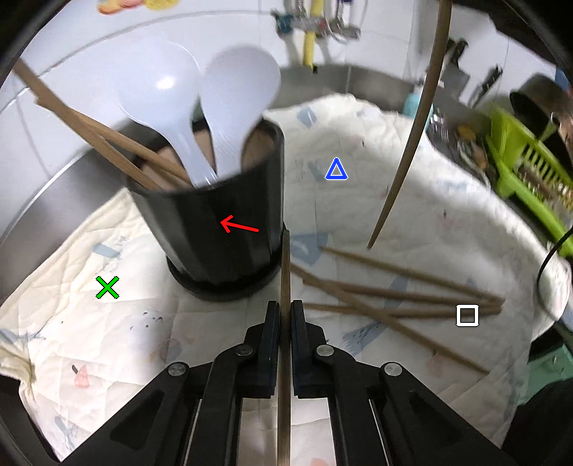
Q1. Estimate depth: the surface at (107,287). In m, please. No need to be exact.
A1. Estimated at 0.17 m.

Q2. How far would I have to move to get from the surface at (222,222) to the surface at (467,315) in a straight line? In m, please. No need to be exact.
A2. It comes to 0.23 m.

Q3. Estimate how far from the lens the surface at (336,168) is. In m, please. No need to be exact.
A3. 0.28 m from the camera.

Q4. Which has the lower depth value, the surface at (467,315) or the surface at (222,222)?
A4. I'd say the surface at (222,222).

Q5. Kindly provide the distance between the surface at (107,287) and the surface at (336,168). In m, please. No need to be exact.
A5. Approximately 0.31 m.

